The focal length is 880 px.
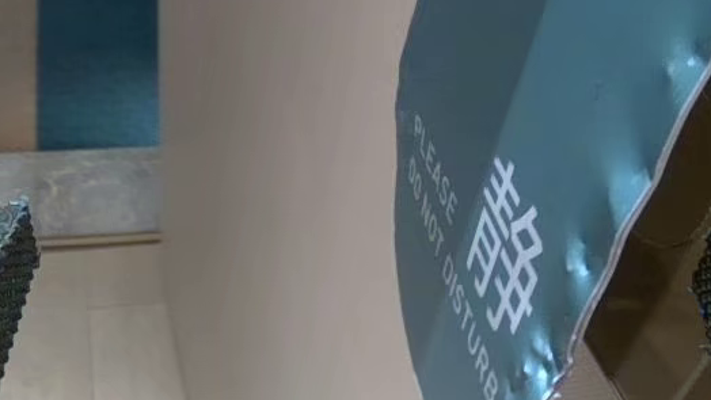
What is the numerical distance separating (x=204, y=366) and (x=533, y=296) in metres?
0.878

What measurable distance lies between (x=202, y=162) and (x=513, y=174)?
753 mm

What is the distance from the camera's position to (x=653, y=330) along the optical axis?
184mm

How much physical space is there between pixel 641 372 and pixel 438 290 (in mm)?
52

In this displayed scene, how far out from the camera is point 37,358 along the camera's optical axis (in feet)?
3.942

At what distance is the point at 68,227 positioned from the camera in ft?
4.540

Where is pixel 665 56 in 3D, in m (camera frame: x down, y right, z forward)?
(-0.017, 0.036, 0.108)

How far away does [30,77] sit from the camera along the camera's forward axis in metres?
1.691

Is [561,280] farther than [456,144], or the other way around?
[456,144]

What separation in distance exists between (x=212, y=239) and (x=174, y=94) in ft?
0.832

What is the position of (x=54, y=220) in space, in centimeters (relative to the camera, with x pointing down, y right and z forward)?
(3.3, -48.9, 138.9)

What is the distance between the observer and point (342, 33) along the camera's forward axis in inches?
17.00

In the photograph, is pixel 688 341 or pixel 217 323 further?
pixel 217 323

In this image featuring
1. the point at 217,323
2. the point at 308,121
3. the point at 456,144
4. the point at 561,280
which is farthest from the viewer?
the point at 217,323

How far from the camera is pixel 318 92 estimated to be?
0.475 meters

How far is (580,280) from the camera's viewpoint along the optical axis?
0.123 m

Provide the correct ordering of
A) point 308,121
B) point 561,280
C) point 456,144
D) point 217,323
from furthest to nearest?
point 217,323, point 308,121, point 456,144, point 561,280

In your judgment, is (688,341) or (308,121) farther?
(308,121)

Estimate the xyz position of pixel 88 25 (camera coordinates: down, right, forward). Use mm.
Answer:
(-369, -568, 1856)

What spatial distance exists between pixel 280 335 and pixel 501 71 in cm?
48.0

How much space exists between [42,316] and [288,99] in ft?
2.840

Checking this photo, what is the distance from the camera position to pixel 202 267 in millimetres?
927

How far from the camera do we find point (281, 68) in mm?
548
